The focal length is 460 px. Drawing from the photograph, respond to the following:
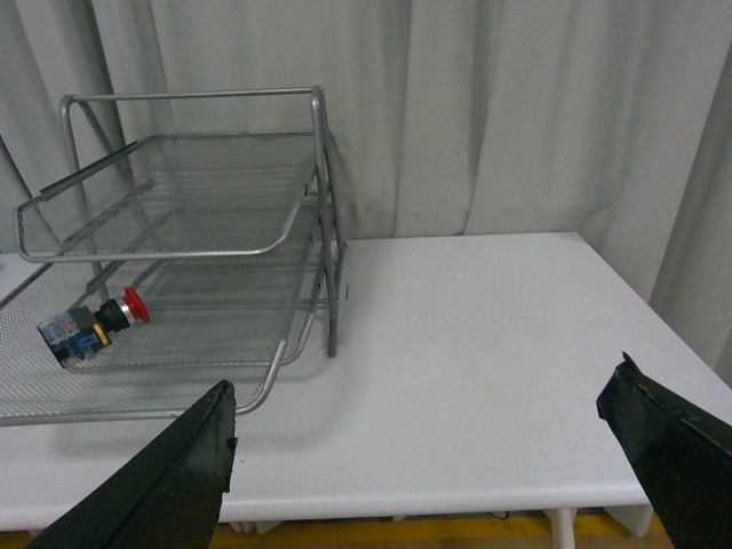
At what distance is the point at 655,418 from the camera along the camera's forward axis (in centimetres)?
8.3

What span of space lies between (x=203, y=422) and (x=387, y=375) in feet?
1.354

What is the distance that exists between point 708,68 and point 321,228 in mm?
514

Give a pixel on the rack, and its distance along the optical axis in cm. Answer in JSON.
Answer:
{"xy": [326, 229], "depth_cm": 49.9}

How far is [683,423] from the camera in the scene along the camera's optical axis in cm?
7.7

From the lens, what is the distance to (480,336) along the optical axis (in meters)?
0.537

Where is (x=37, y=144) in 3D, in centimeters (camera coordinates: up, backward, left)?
(20.1, -66.8, 48.8)

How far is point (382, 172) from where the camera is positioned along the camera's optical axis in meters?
0.682

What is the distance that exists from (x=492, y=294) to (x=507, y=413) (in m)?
0.215

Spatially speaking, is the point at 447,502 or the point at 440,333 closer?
the point at 447,502

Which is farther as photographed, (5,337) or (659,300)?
(659,300)

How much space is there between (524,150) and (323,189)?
1.123 feet

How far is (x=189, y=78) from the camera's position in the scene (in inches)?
23.88

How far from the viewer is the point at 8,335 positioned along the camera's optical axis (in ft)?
1.284

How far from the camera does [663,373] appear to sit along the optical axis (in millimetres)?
479

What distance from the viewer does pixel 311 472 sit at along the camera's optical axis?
38.8 cm

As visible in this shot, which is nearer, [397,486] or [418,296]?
[397,486]

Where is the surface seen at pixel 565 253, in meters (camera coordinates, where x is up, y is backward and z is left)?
(0.042, -0.714, -0.313)
